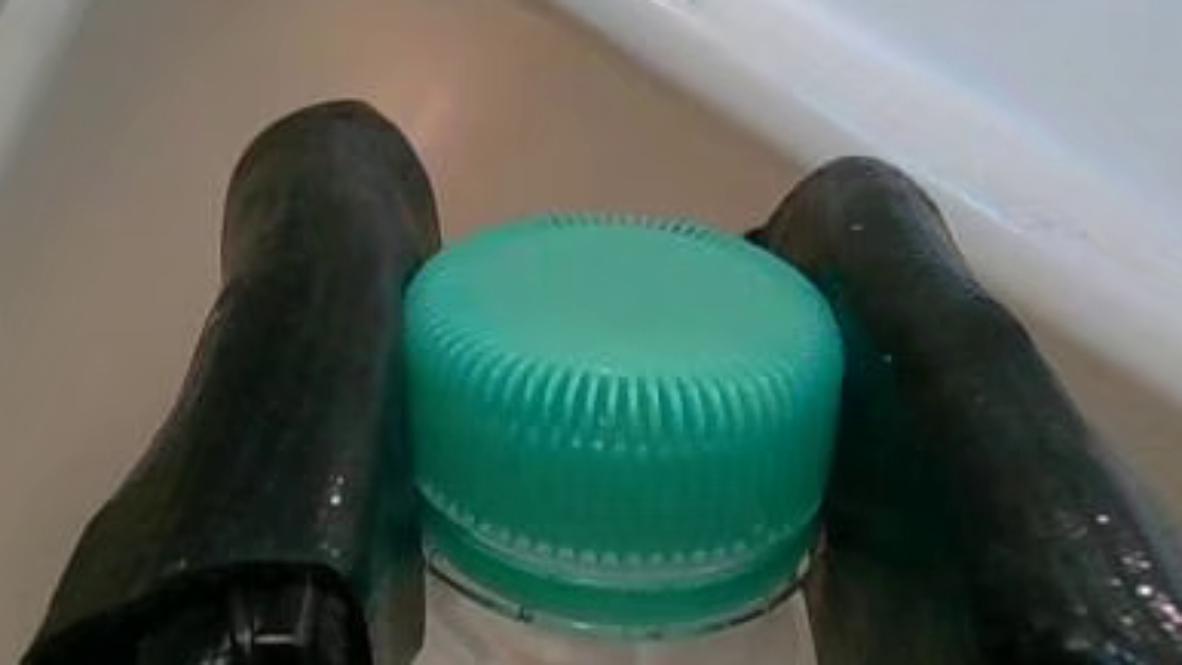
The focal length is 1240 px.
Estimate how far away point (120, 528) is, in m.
0.061
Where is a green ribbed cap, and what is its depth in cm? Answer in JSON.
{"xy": [626, 381], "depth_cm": 6.9}
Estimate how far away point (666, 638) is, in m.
0.075
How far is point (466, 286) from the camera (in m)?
0.077
